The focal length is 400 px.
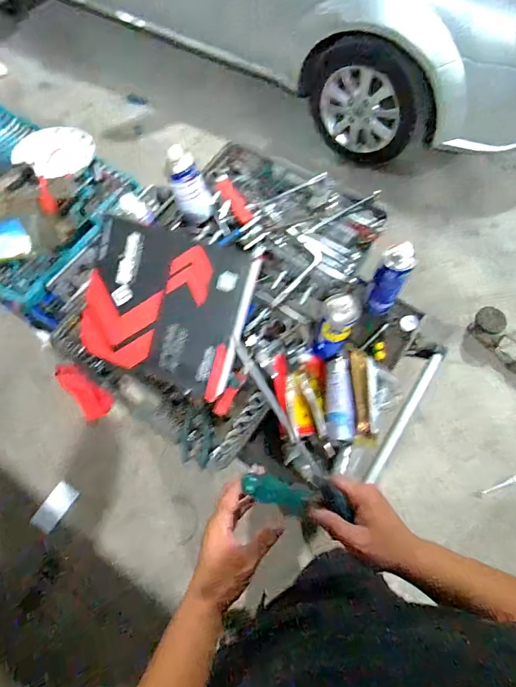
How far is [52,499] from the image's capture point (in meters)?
1.513

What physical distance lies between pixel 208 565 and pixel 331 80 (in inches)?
88.72

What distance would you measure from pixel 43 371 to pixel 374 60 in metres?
2.019

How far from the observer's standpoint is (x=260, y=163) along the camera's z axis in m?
1.041

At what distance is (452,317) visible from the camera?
191.1 centimetres

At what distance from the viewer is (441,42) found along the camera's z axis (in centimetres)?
161.5

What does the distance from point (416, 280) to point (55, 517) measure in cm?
192.3

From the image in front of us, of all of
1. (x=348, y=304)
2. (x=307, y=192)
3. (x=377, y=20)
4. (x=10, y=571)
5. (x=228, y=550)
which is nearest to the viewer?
(x=228, y=550)

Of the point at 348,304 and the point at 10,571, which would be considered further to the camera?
the point at 10,571

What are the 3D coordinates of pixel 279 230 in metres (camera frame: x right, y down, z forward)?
(0.049, -0.262, 0.924)

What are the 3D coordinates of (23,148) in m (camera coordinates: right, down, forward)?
(-0.628, -0.522, 1.063)

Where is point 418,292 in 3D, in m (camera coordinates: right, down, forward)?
(0.814, -0.258, 2.011)

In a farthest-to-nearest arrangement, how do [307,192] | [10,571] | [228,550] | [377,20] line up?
[377,20]
[10,571]
[307,192]
[228,550]

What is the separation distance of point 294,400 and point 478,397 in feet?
4.514

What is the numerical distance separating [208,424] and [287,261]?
407 millimetres

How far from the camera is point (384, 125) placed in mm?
1977

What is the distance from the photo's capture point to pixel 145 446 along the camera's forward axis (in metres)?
1.618

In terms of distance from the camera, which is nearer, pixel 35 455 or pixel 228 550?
pixel 228 550

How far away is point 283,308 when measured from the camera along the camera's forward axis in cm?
85.1

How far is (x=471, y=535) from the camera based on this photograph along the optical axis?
4.703 feet

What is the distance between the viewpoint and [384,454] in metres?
0.805

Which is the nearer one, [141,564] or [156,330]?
[156,330]

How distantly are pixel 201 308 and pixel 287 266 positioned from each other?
0.957ft
